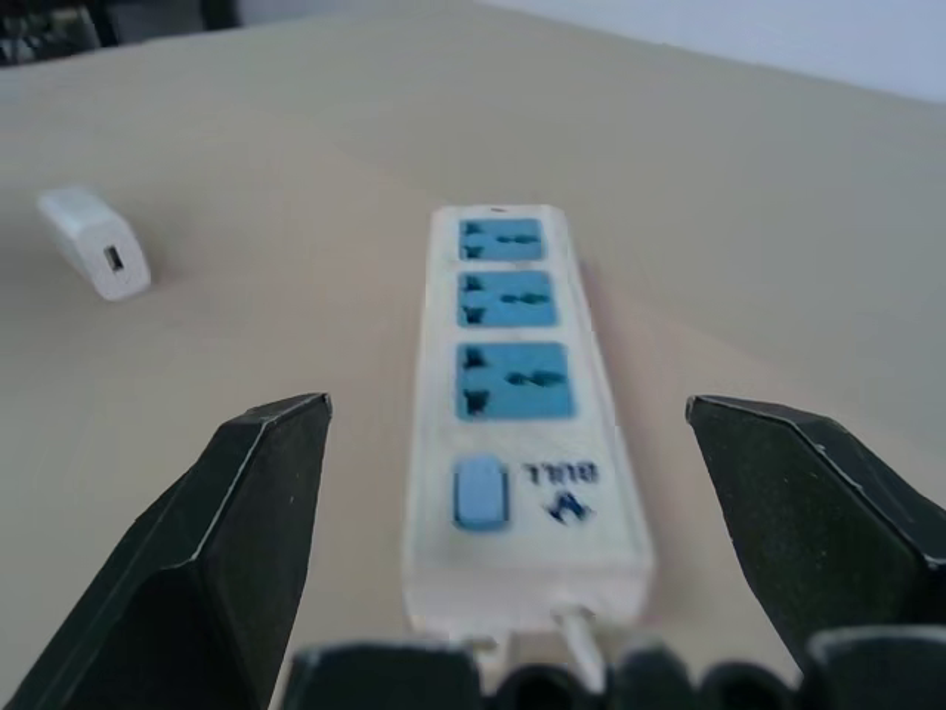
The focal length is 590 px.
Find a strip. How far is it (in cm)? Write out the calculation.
Location: (518, 400)
Opposite edges: (414, 422), (617, 422)
Size in the image = 617 − 414 = 203 px
Real size ≈ 5.8 cm
Distance from the camera = focal length × real size / size in the image = 590 × 5.8 / 203 = 16.9 cm
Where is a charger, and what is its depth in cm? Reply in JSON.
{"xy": [92, 241], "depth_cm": 24.4}
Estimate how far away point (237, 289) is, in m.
0.266
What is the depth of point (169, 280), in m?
0.270
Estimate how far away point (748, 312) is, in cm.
25.9
